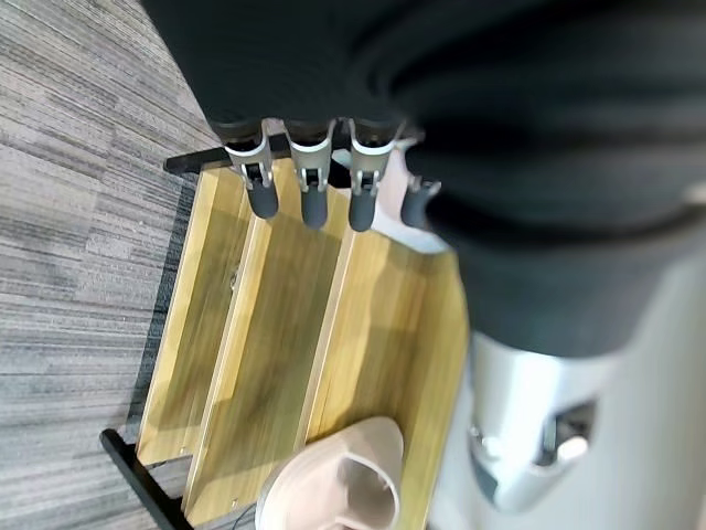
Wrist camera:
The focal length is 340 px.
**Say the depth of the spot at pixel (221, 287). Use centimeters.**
64.1cm.

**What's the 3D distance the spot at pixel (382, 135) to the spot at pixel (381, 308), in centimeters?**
36.2cm.

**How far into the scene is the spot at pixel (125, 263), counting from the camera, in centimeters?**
61.0cm.

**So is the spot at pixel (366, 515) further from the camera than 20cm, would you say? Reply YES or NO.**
YES.

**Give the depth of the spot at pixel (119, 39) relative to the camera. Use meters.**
0.543m.

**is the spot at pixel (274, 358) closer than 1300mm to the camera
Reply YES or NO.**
YES.

